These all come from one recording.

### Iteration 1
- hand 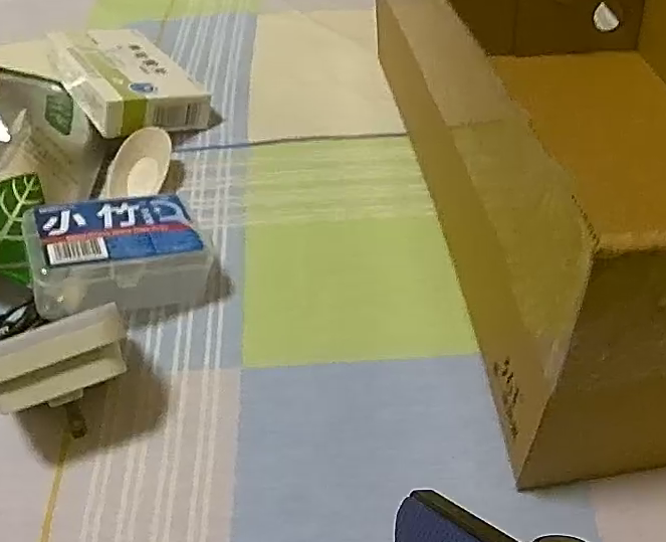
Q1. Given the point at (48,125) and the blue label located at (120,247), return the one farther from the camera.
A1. the point at (48,125)

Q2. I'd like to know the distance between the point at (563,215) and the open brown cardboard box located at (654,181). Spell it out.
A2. ten inches

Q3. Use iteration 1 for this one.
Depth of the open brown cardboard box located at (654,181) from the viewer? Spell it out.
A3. seventeen inches

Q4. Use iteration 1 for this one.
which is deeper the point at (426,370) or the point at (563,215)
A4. the point at (426,370)


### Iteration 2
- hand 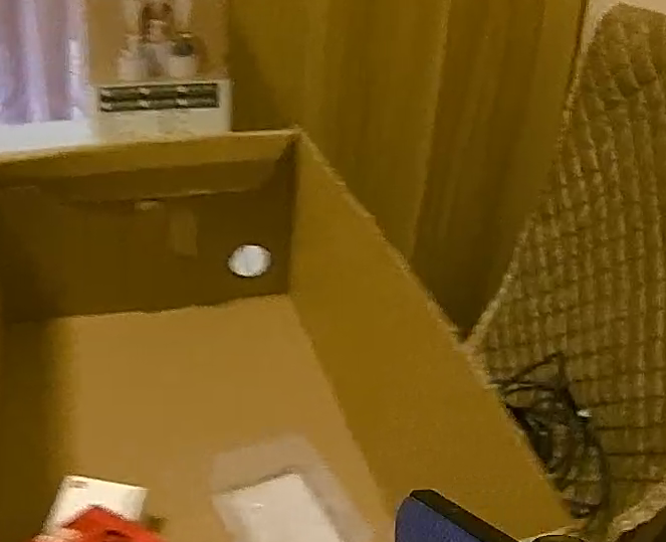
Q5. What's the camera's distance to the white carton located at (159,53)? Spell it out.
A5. twenty-five inches

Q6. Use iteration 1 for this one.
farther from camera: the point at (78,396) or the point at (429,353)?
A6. the point at (429,353)

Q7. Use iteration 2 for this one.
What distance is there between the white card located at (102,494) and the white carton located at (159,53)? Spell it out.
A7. seventeen inches

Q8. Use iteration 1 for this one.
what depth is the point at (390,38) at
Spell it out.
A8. eighteen inches

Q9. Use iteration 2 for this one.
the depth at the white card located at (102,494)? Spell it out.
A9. thirteen inches

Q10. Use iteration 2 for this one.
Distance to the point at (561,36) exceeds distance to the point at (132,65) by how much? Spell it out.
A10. eleven inches

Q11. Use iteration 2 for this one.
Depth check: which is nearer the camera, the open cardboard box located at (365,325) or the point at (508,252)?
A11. the open cardboard box located at (365,325)

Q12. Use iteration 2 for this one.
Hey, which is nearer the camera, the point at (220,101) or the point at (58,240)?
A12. the point at (58,240)

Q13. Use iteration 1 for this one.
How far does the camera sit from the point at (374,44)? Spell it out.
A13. twenty-one inches

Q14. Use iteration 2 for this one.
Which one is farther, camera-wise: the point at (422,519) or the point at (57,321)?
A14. the point at (57,321)

